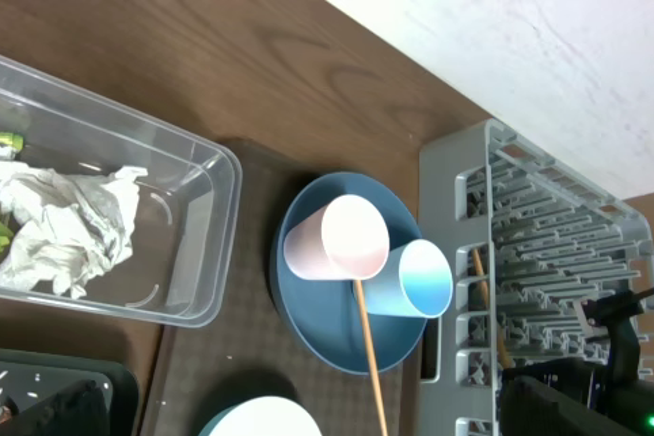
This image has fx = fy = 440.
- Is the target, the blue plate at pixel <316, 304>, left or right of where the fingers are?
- Right.
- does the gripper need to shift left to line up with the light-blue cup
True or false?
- False.
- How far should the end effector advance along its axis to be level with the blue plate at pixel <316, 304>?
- About 31.3 centimeters.
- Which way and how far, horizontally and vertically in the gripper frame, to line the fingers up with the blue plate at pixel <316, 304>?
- 1.7 centimeters to the right; 18.4 centimeters down.
